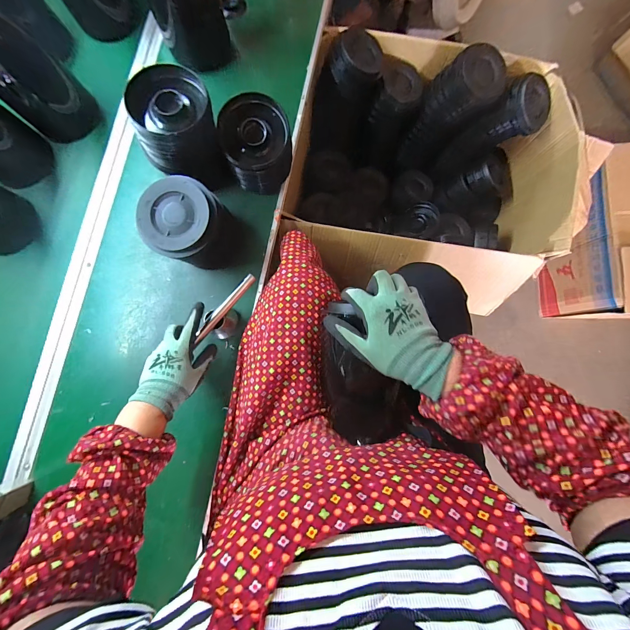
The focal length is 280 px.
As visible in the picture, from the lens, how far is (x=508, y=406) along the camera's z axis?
27.5 centimetres

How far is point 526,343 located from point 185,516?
1513 mm

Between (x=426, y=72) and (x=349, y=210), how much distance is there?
377 mm

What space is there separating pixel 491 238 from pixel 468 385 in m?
0.603

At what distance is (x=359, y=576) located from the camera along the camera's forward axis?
193 millimetres

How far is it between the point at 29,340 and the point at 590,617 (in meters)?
0.892

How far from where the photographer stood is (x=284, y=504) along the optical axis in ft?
0.807

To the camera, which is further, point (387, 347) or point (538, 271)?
point (538, 271)

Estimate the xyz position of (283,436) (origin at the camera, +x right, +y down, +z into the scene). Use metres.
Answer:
(-0.044, 0.171, 0.398)

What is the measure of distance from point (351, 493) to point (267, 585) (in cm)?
8.7

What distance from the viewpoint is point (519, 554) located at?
0.193 meters

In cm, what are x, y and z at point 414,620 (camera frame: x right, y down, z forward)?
(6.1, 18.8, 17.5)

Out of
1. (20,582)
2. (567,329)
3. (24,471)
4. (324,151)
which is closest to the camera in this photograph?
(20,582)

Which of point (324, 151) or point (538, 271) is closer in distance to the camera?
point (324, 151)

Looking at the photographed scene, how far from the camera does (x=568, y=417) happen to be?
270 mm

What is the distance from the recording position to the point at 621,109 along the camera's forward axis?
1.433 m

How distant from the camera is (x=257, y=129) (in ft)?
1.640

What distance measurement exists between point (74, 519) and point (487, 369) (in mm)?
442

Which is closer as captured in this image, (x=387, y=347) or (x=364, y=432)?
(x=387, y=347)

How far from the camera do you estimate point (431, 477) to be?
0.251m

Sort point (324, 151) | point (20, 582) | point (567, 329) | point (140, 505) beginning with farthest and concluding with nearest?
point (567, 329) → point (324, 151) → point (140, 505) → point (20, 582)

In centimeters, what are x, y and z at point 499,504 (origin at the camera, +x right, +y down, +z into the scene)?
(14.7, 15.1, 22.6)

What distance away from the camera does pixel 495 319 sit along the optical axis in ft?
4.370
